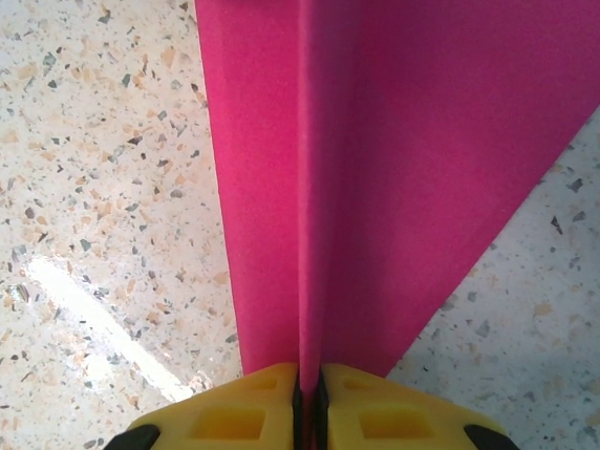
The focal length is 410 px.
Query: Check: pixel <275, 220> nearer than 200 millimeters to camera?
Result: yes
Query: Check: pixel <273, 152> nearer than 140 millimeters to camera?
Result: yes
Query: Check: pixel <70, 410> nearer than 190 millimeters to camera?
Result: yes
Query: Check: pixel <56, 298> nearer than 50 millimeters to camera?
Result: no
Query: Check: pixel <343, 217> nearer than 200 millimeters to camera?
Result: yes
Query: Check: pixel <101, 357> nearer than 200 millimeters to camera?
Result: yes
